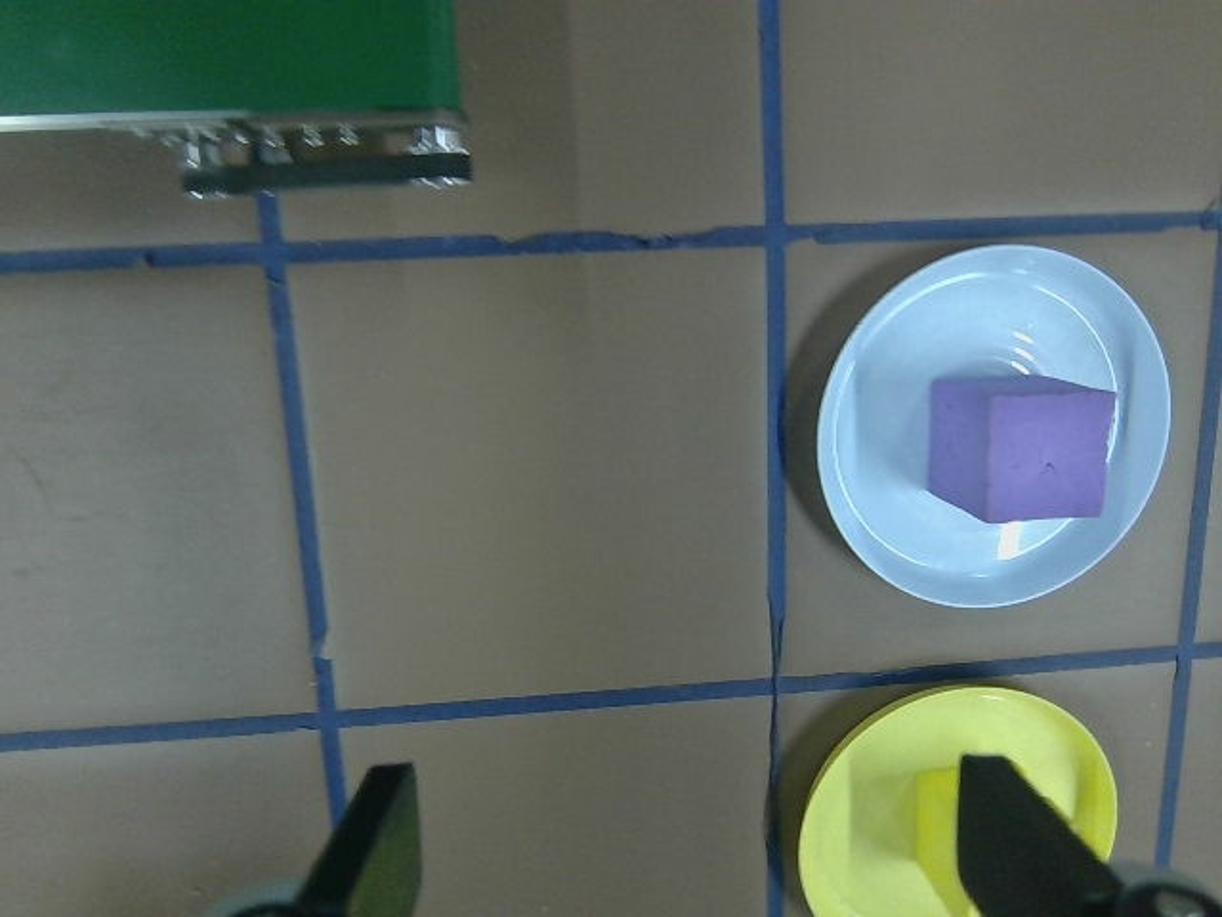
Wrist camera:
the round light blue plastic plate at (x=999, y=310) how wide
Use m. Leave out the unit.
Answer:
0.186
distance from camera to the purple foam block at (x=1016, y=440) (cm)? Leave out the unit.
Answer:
39.8
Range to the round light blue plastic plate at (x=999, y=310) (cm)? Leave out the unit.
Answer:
44.6
